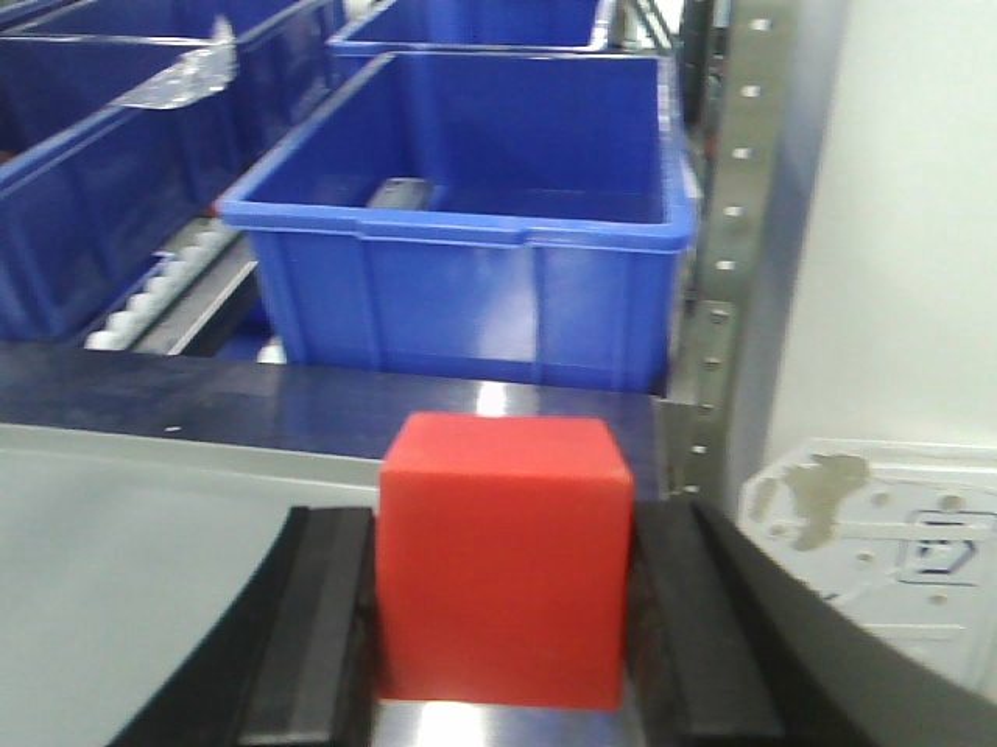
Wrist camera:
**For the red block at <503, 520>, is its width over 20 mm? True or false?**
true

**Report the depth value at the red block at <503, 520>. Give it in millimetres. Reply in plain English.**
The range from the camera to the red block at <503, 520> is 101 mm.

